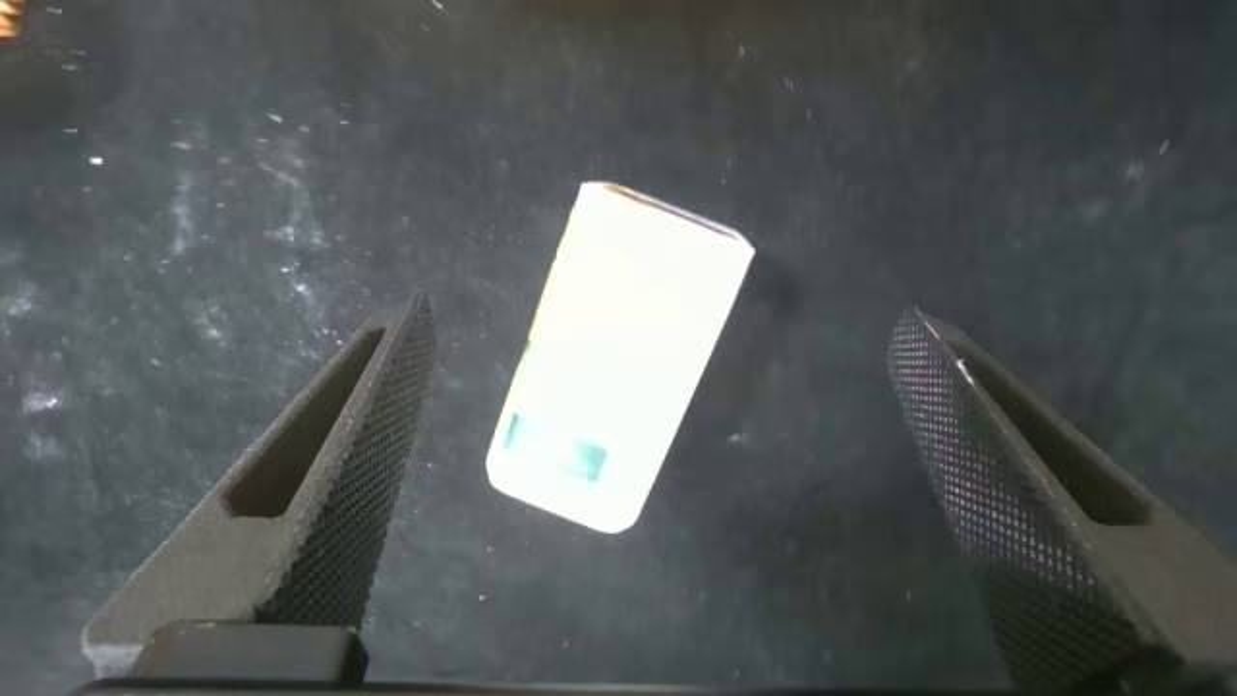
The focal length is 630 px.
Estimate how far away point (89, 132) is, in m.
0.187
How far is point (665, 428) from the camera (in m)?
0.151
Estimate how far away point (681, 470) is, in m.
0.193
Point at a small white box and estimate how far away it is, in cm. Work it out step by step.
Location: (650, 263)
Endpoints: (551, 511), (672, 208)
Size in pixels = √((672 - 551)² + (511 - 208)²) = 326 px
Actual size ≈ 8.0 cm
Distance from the camera = focal length · actual size / size in pixels = 630 · 8.0 / 326 = 15.5 cm
